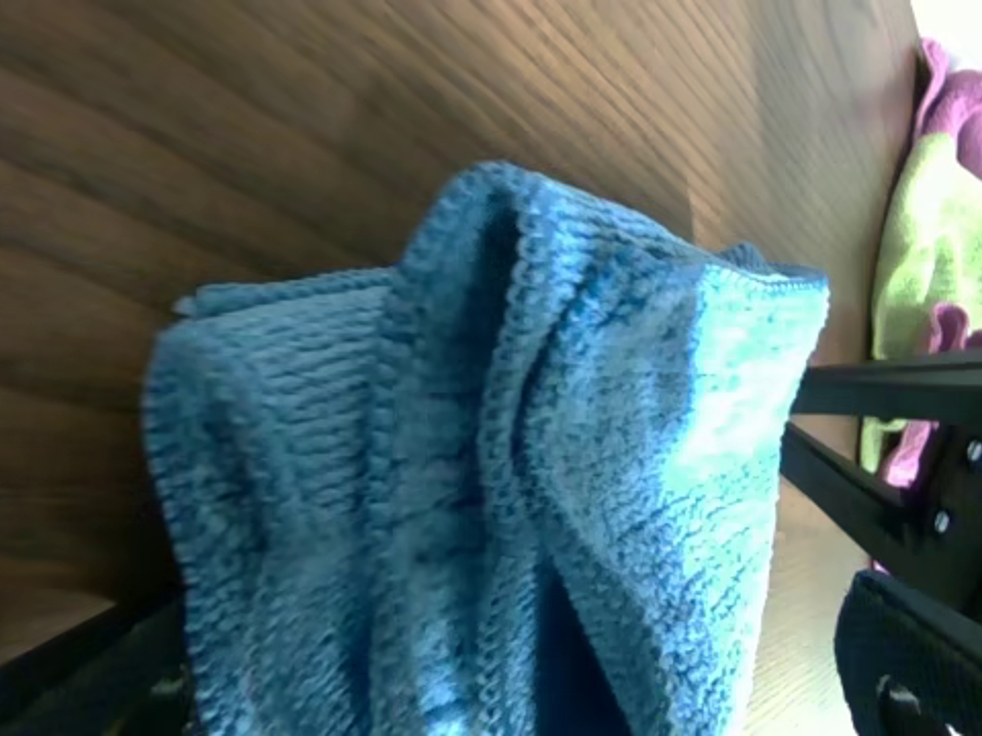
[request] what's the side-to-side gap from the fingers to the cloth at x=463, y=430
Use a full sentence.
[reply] With respect to the gripper tips, the lateral displacement of the cloth at x=463, y=430 is 0.3 inches to the left.
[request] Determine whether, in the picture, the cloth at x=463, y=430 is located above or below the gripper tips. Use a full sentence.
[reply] The cloth at x=463, y=430 appears above the gripper tips in the picture.
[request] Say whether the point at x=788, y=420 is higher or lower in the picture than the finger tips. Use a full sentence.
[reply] The point at x=788, y=420 is higher in the picture.
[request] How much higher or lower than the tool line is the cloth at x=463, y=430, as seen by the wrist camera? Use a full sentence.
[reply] According to the wrist camera, the cloth at x=463, y=430 sits relative to the claw's center line at 1.0 inches up.
